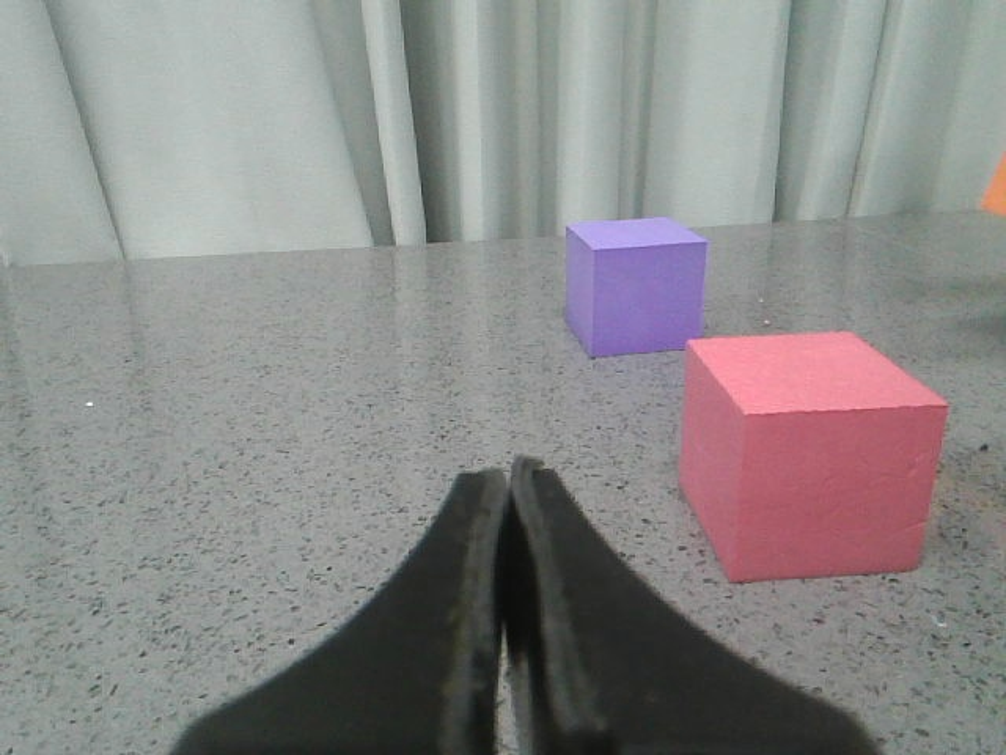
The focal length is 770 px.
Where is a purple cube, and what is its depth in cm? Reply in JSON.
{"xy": [634, 271], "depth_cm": 39.5}
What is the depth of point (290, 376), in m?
0.398
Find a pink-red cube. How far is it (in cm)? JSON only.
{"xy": [811, 439], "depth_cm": 22.4}
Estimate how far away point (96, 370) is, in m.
0.415
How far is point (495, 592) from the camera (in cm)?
9.4
